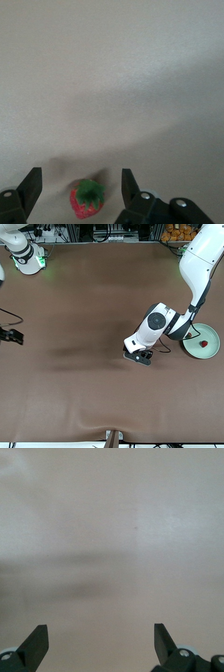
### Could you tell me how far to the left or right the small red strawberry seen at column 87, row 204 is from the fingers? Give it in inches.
I'd say 0.2 inches right.

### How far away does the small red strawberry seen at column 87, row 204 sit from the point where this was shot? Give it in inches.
6.0 inches.

